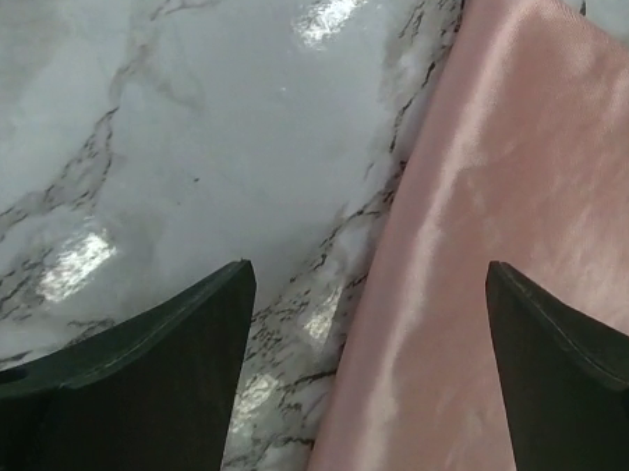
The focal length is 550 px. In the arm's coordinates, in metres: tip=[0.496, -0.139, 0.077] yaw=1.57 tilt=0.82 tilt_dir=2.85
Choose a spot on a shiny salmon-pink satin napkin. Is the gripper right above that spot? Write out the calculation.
Shiny salmon-pink satin napkin: pixel (569, 163)
Going straight down, the gripper lands at: (330, 244)
Gap right in the picture ~ 0.094 m
Gap up in the picture ~ 0.029 m
Picture right, in the arm's axes = (cos(yaw), sin(yaw)) = (cos(1.57), sin(1.57)) = (0.001, 1.000)
Picture up, in the arm's axes = (-sin(yaw), cos(yaw)) = (-1.000, 0.001)
Move = gap right * picture right + gap up * picture up = 0.094 * (0.001, 1.000) + 0.029 * (-1.000, 0.001) = (-0.029, 0.094) m
Target = tip + move = (0.496, -0.139) + (-0.029, 0.094) = (0.467, -0.045) m
Length of the move = sqrt((-0.029)**2 + 0.094**2) = 0.098 m
Lined up (within 0.02 m)? 0.098 >= 0.02, so no
